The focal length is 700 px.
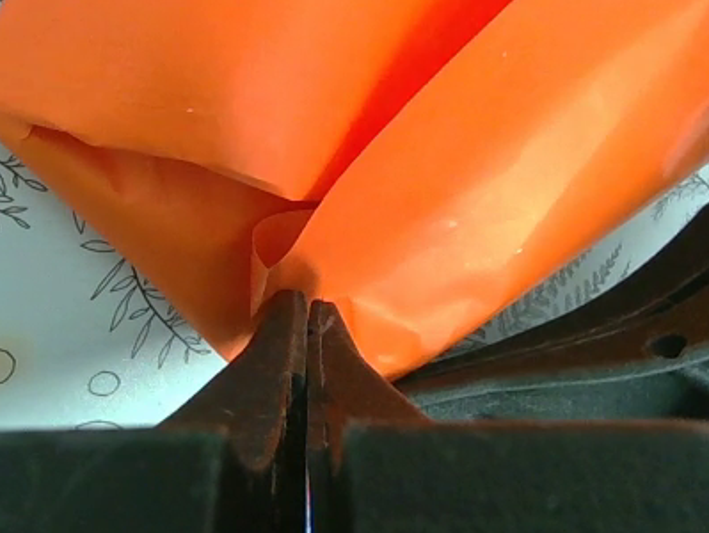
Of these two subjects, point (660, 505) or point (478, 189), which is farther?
point (478, 189)

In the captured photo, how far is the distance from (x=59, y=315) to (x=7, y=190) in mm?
26

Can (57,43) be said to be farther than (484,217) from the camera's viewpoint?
No

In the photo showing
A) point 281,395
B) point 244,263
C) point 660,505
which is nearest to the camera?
point 660,505

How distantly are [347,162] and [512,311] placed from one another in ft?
0.31

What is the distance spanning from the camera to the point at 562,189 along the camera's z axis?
0.545 feet

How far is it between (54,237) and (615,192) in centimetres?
13.4

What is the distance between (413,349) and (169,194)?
0.07 meters

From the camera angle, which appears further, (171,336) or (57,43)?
(171,336)

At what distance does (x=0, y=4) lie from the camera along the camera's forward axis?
95 mm

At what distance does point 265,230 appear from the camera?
13.5cm

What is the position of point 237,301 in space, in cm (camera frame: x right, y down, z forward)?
(-2.3, 0.7, 13.7)

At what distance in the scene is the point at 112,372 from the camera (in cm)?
13.4

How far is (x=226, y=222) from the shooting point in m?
0.13

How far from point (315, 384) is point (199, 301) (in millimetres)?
44

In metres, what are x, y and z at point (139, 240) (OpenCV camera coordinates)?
(-0.038, -0.005, 0.120)

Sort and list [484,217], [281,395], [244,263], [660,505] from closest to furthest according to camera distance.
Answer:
[660,505] → [281,395] → [244,263] → [484,217]

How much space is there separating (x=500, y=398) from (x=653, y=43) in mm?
92

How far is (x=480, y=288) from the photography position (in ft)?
0.55

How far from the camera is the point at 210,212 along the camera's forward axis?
126mm

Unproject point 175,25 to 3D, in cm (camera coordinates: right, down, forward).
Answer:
(-2.8, -3.8, 10.5)

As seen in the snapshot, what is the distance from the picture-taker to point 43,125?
0.10 metres

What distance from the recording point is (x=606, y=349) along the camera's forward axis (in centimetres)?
17.0
